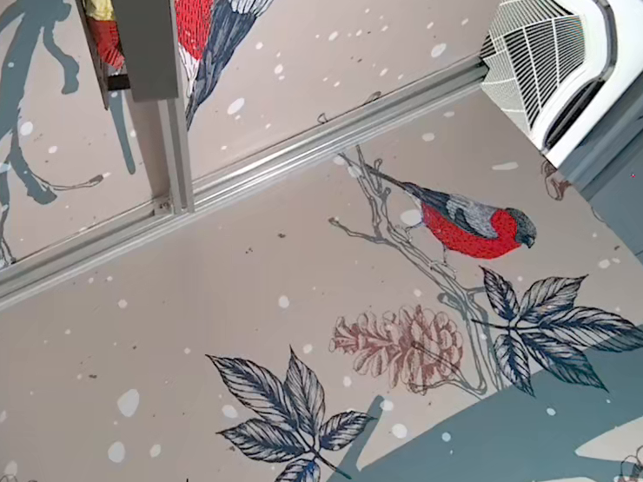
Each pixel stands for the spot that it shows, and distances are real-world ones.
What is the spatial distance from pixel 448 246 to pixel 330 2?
36.3 centimetres

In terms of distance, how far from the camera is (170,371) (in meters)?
0.78

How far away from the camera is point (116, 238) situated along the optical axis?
823 mm

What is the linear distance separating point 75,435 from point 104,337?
13.0 centimetres

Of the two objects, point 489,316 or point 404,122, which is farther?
point 404,122

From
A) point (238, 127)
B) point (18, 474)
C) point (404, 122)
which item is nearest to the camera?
point (18, 474)

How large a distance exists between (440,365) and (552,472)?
16.4 cm

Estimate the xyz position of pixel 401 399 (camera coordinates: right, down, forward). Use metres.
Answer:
(0.091, 0.190, 0.803)

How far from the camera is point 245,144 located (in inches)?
34.04

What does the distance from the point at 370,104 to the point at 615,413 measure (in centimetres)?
50.5

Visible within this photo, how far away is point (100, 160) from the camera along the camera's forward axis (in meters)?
0.71

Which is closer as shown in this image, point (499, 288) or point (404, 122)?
point (499, 288)

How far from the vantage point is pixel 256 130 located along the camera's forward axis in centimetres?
85.5

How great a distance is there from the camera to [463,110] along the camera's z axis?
1.01 meters

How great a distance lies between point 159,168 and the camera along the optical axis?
78.6 cm

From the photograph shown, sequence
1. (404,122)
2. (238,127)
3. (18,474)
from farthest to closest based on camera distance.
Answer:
(404,122)
(238,127)
(18,474)

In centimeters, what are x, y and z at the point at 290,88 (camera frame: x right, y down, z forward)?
(-5.0, -19.7, 82.2)

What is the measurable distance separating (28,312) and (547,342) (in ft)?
2.32

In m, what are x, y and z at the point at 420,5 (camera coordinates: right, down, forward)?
(0.118, -0.293, 0.841)

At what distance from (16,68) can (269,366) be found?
0.47 metres

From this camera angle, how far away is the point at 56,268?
2.607 feet

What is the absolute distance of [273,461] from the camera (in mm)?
748
